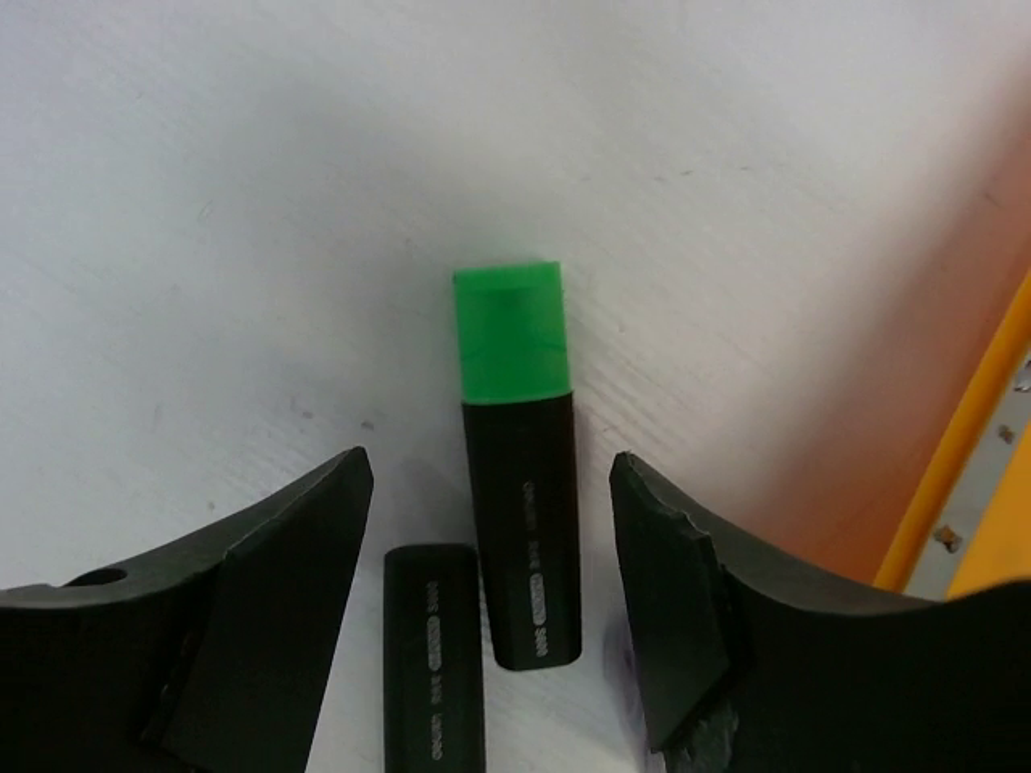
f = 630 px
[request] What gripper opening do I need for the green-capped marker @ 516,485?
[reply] That'd be about 0.026m.
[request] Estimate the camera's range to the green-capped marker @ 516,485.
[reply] The green-capped marker @ 516,485 sits about 0.152m away.
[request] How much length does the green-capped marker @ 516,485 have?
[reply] Best guess, 0.103m.
